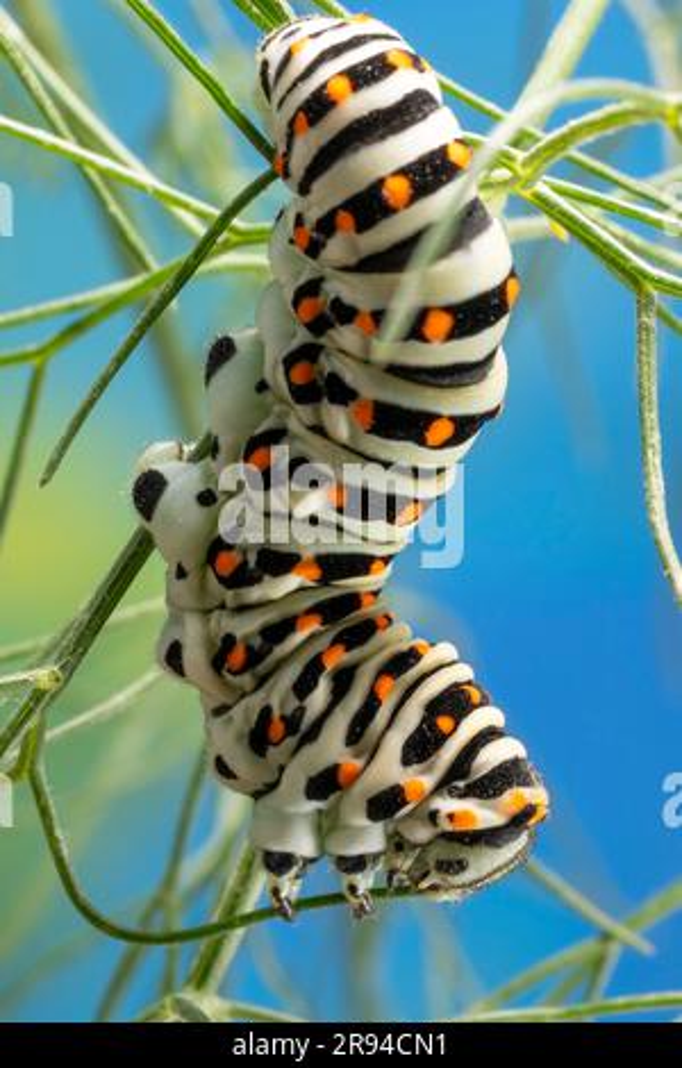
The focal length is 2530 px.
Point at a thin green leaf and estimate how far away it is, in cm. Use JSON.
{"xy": [153, 319], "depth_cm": 9.8}
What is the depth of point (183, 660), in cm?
11.5
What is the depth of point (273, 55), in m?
0.102
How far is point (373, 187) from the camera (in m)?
0.099
